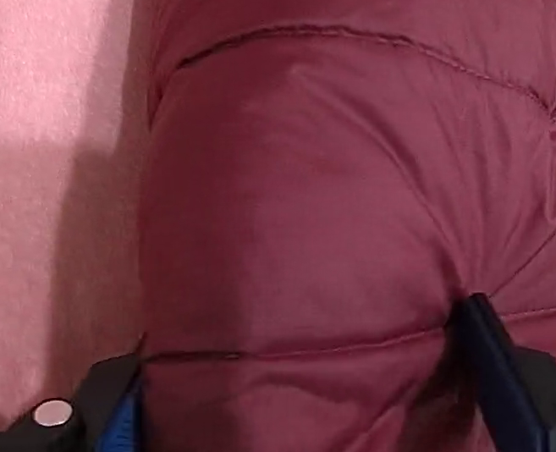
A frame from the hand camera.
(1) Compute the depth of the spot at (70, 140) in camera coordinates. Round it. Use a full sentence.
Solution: Seen from the camera, the spot at (70, 140) lies at a depth of 14 cm.
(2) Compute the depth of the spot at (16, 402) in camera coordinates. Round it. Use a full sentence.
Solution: Seen from the camera, the spot at (16, 402) lies at a depth of 11 cm.
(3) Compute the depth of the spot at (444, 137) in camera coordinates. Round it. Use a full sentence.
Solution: Seen from the camera, the spot at (444, 137) lies at a depth of 10 cm.
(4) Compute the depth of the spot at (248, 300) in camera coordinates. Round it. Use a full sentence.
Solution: Seen from the camera, the spot at (248, 300) lies at a depth of 8 cm.
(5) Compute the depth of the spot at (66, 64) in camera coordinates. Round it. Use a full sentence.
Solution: Seen from the camera, the spot at (66, 64) lies at a depth of 14 cm.
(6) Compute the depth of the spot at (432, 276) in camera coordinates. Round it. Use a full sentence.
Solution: Seen from the camera, the spot at (432, 276) lies at a depth of 10 cm.
